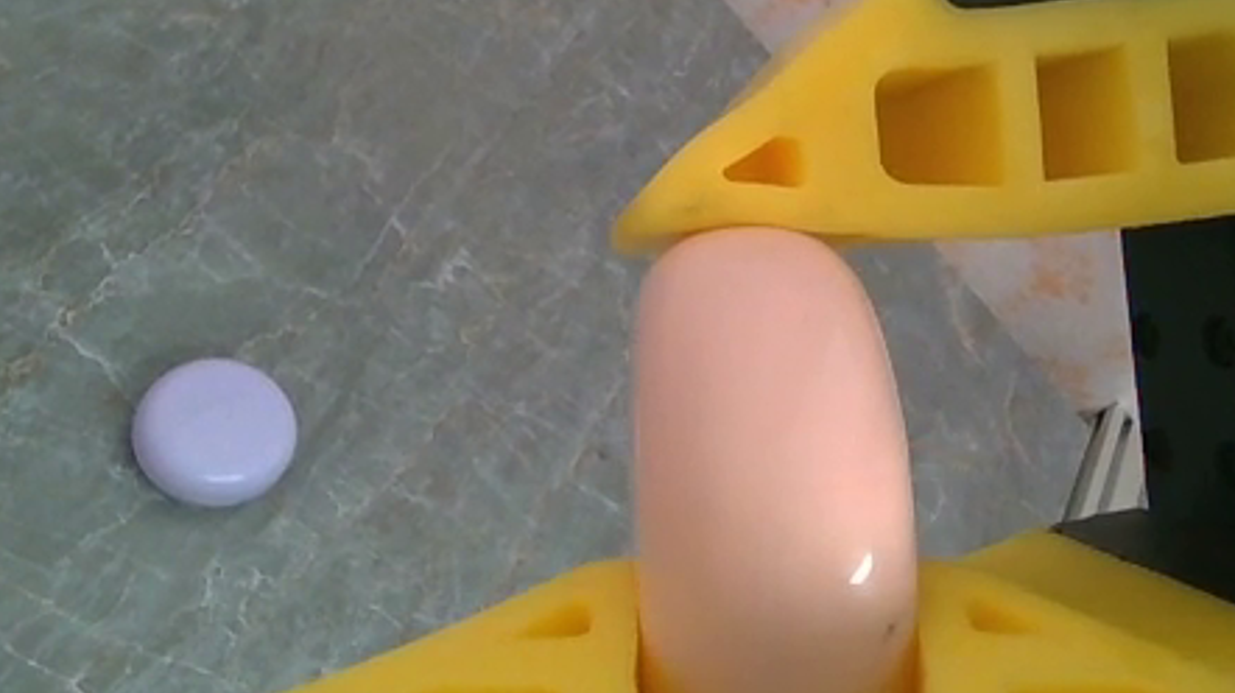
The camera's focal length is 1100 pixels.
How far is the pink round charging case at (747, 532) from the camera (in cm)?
7.6
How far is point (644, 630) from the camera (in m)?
0.076
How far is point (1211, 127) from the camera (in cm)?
9.9
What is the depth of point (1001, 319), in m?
0.824
